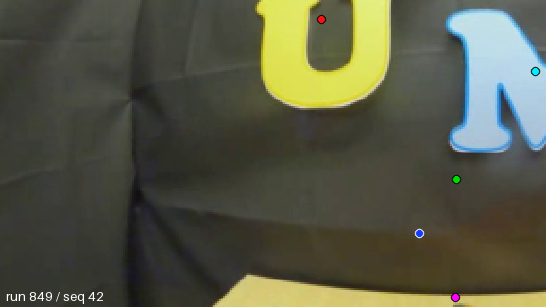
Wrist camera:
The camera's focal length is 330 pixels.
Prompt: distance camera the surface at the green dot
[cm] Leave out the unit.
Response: 58.4

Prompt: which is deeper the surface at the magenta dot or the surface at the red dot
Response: surface at the red dot

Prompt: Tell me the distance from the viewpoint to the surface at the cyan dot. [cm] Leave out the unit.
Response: 49.6

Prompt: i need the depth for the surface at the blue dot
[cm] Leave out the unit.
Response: 60.9

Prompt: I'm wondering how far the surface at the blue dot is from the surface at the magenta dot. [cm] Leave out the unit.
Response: 18.7

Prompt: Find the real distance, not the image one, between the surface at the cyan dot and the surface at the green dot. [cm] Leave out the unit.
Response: 34.0

